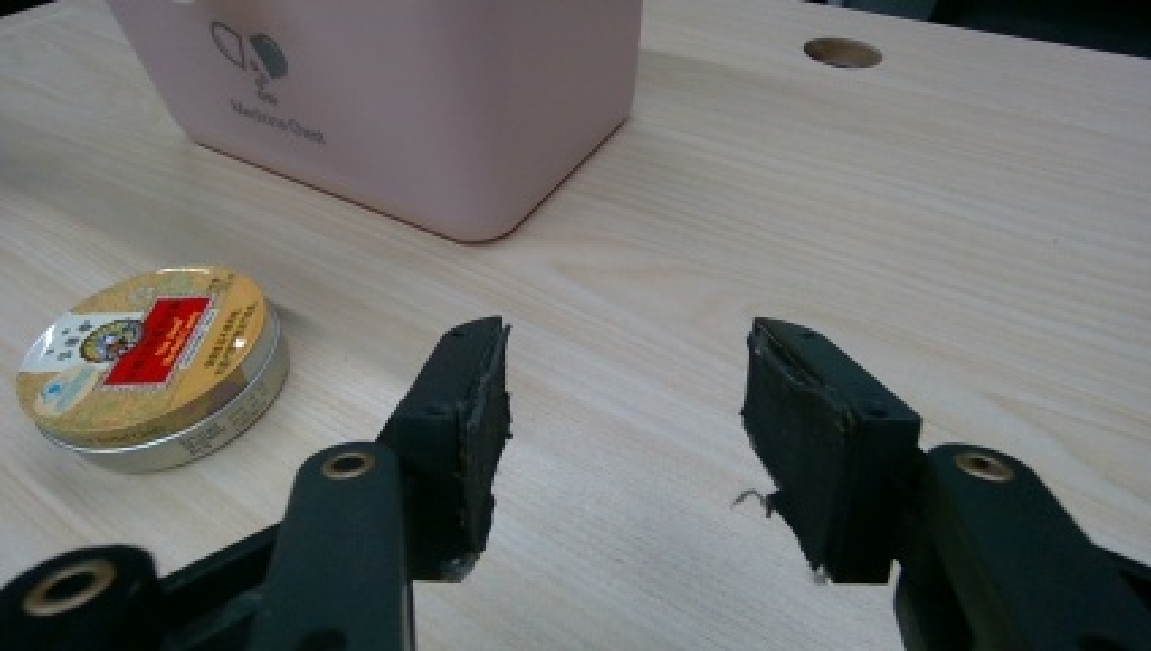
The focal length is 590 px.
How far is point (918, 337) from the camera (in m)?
0.21
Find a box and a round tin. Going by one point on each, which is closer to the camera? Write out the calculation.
Box: pixel (430, 107), depth ≈ 20.1 cm
Round tin: pixel (153, 372), depth ≈ 17.3 cm
Depths: 17.3 < 20.1
Closer: round tin
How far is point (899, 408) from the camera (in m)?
0.07
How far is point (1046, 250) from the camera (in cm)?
24.5
